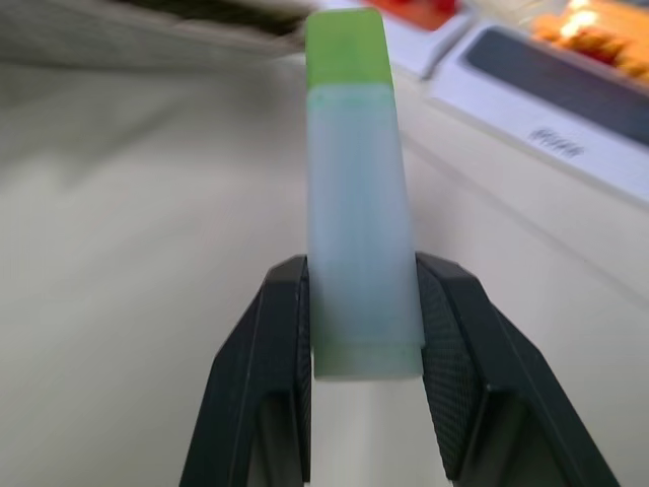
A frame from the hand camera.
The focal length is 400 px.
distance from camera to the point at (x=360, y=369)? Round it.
Roughly 0.08 meters from the viewpoint.

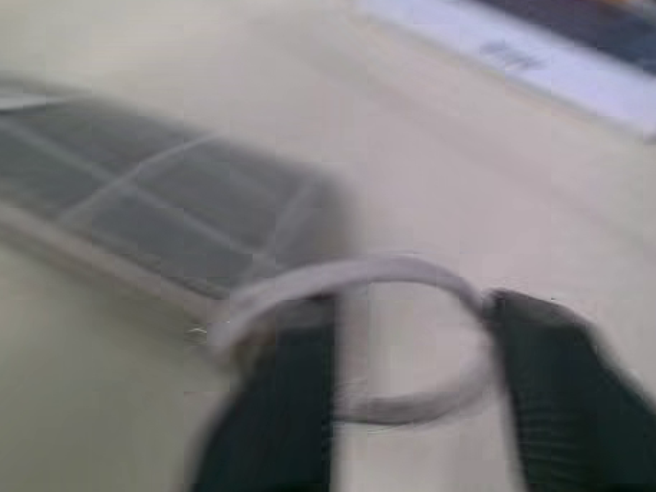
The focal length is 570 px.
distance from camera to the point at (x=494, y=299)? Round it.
Roughly 0.09 meters from the viewpoint.

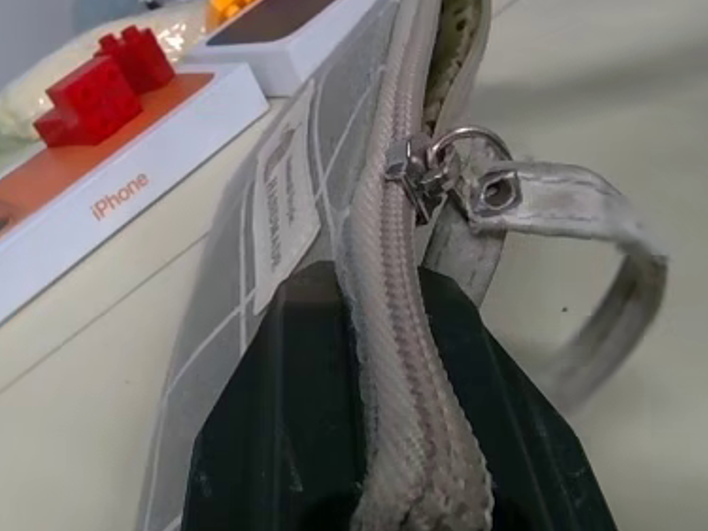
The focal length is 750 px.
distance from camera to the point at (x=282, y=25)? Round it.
Roughly 0.36 meters from the viewpoint.

